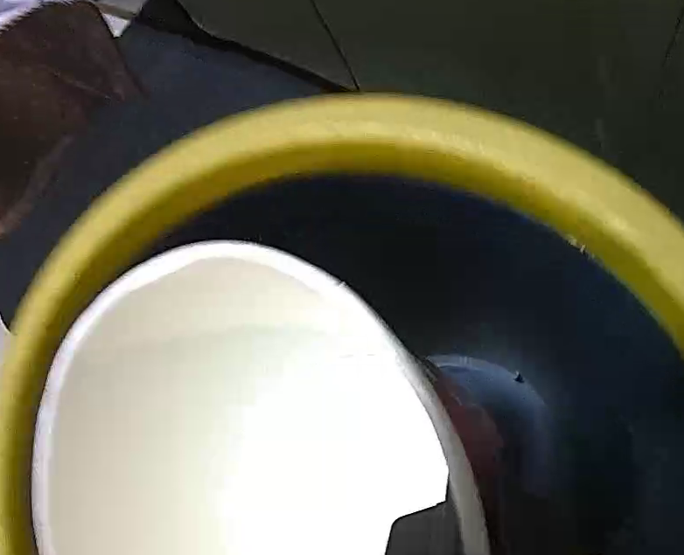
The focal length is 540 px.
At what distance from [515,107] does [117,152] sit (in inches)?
33.20

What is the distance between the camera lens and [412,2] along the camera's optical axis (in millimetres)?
463

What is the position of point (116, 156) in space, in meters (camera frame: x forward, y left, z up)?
(1.053, 0.484, 0.257)

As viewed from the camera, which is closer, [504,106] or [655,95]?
[655,95]

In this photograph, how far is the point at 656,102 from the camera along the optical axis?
36.1 cm

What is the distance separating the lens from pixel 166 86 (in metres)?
1.07

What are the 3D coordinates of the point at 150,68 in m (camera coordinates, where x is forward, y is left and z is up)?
(1.102, 0.451, 0.468)

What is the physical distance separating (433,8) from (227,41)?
1.980ft

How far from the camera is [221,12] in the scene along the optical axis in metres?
0.79

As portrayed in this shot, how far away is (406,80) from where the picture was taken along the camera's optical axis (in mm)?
650

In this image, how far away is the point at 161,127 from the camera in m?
1.04

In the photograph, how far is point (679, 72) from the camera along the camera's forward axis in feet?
1.01

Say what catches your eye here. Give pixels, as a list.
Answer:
- white bowl [235,445]
- yellow-rimmed bin [393,130]

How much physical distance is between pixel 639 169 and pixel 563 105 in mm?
103

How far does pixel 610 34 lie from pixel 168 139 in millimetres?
887

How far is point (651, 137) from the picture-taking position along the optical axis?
0.41 m
